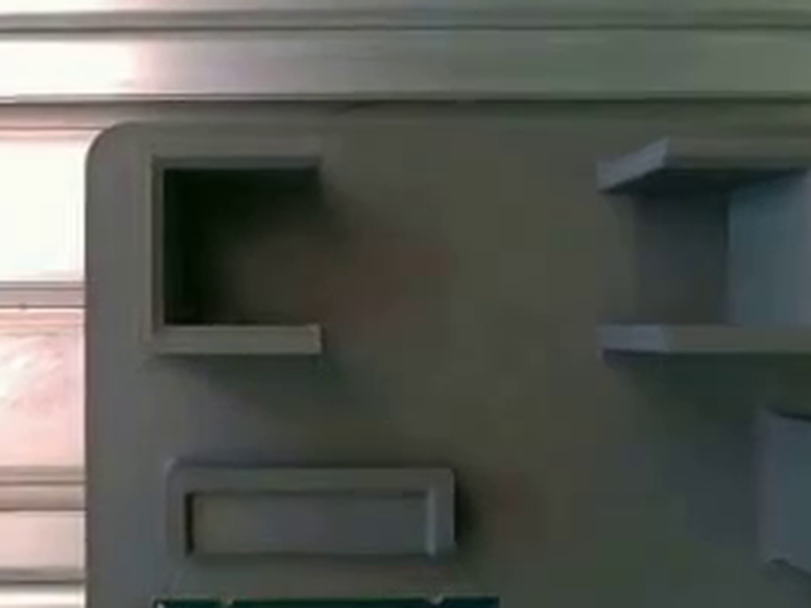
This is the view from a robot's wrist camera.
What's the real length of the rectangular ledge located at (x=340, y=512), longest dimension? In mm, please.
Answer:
56 millimetres
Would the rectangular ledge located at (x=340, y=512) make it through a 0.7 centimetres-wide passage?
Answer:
No
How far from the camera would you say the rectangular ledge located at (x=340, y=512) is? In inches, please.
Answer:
9.4 inches
